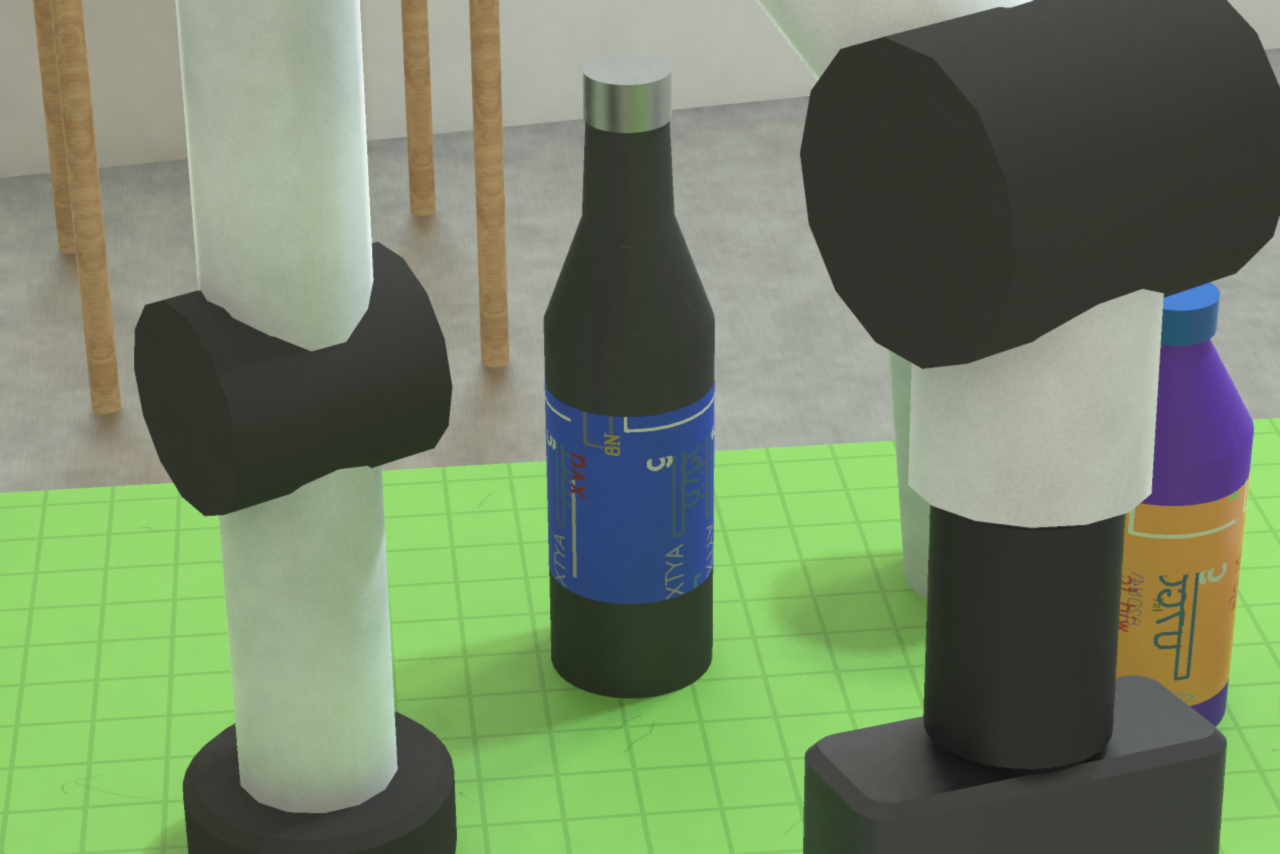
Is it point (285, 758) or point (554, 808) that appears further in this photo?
point (554, 808)

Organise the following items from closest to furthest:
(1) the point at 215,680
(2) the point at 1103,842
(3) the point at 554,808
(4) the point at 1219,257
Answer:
(4) the point at 1219,257 → (2) the point at 1103,842 → (3) the point at 554,808 → (1) the point at 215,680

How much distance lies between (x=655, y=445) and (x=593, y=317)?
0.051m

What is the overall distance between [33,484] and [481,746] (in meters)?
1.756

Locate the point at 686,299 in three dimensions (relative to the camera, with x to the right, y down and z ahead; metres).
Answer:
(0.016, -0.044, 1.031)

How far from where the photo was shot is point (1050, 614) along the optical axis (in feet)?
2.076

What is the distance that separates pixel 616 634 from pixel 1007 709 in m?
0.444

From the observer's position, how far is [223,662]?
111.2 centimetres

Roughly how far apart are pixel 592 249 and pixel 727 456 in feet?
0.803

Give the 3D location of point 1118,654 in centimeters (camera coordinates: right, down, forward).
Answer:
(16.6, 7.9, 104.6)

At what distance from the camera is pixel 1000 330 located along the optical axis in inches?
23.07

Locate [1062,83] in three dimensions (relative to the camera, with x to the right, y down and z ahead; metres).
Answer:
(0.082, -0.067, 0.583)

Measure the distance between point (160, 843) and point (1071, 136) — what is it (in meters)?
0.534

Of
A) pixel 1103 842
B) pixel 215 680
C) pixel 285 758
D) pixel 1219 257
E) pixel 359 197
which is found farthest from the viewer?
pixel 215 680

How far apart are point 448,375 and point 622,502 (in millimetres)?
152

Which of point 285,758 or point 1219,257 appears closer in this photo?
point 1219,257

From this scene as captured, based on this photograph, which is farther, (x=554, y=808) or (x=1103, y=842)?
(x=554, y=808)

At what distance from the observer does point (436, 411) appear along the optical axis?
91.8 centimetres

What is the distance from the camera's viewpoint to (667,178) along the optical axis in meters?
1.019

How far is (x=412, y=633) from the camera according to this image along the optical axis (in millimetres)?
1129

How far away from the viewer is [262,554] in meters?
0.924

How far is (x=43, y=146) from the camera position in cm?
337.1

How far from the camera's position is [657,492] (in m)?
1.051
